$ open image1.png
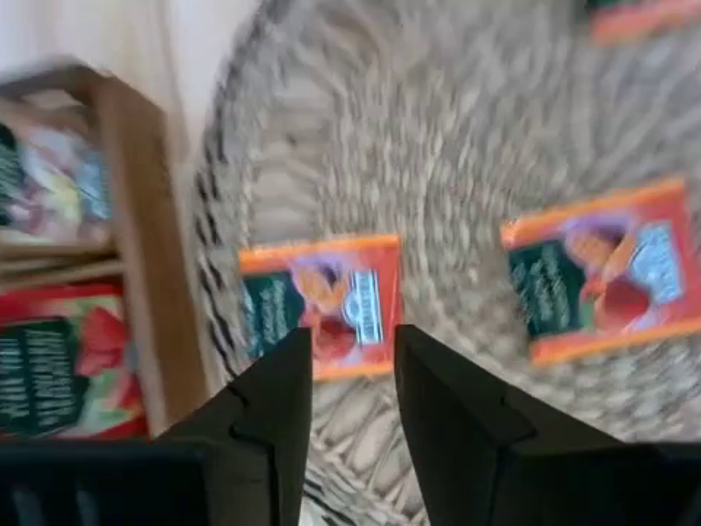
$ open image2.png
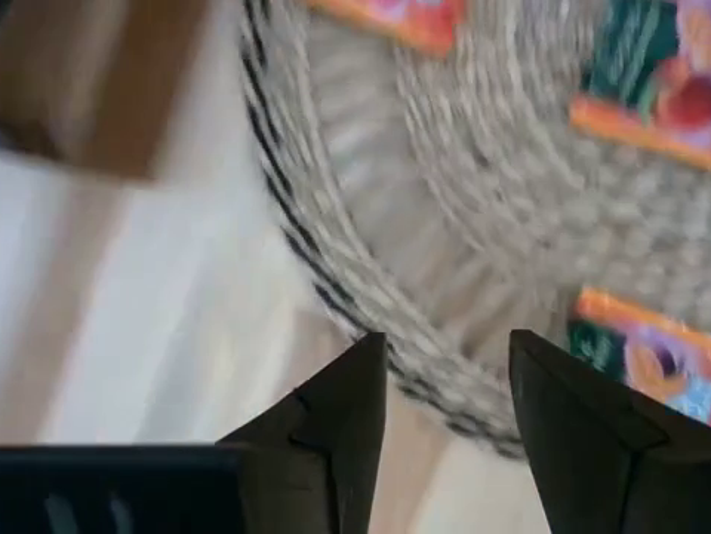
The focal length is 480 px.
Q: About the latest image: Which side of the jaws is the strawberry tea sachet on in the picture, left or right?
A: right
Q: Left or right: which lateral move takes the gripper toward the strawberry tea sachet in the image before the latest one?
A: right
